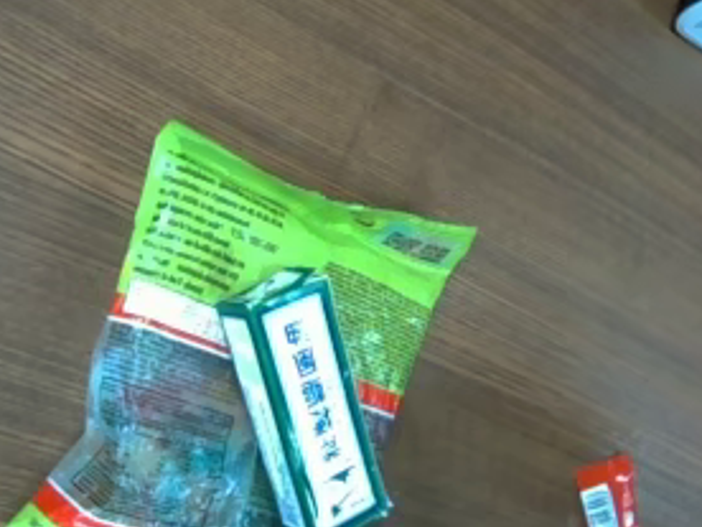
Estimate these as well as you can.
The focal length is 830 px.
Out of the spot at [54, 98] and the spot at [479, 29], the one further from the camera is the spot at [479, 29].
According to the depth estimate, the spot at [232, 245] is 11.6 inches from the camera.
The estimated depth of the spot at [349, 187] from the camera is 13.8 inches.
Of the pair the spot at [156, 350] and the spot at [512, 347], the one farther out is the spot at [512, 347].
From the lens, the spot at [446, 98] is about 14.6 inches away.
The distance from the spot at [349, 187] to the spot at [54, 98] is 4.9 inches.
